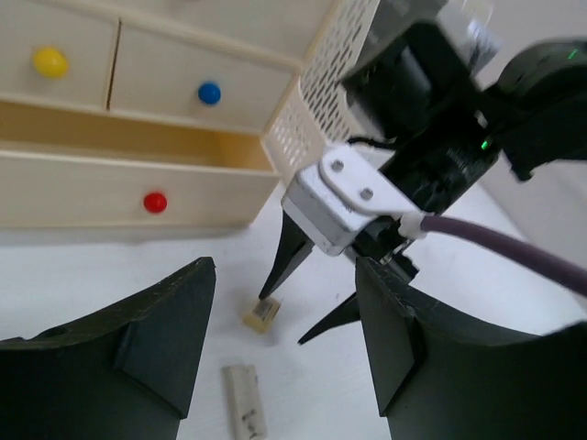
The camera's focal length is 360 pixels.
Input: Suppose the red knob were carried across to the other side of the gripper. Would the gripper then be to the left of it, as the camera sees it? Answer in JSON.
Output: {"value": "yes"}
Input: To move the view from the eraser over to the red knob, should the camera pan left or right? Answer in JSON.
Output: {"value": "left"}
